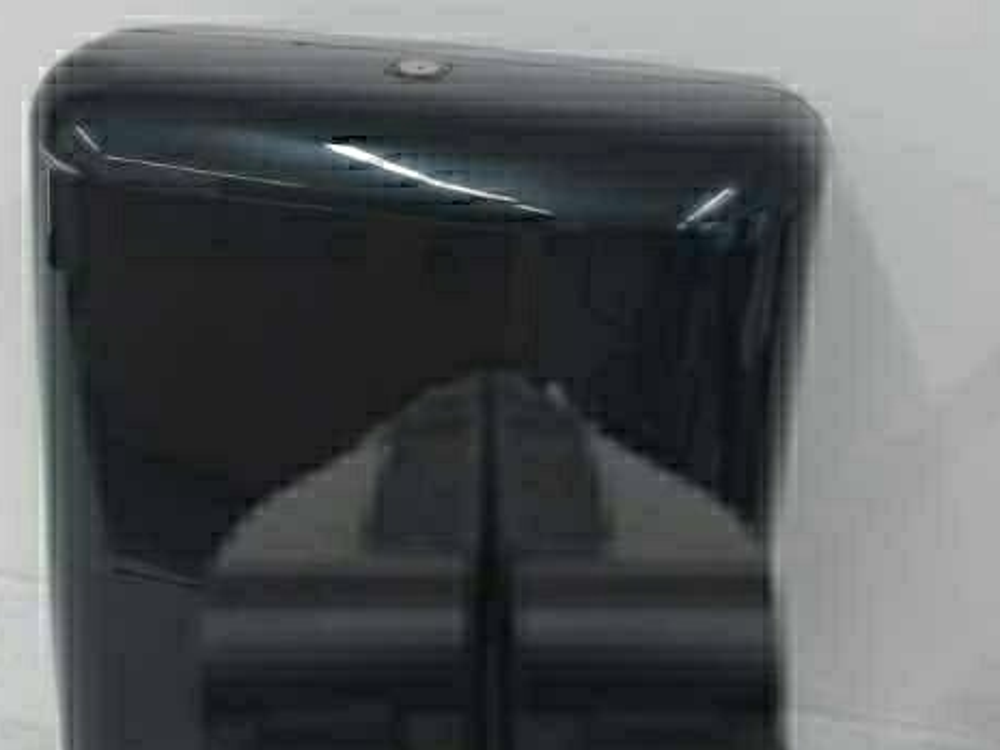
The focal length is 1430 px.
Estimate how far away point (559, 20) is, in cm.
62.7
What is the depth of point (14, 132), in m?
0.68
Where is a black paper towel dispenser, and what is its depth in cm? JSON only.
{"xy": [429, 285], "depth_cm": 50.4}
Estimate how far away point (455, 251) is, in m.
0.50
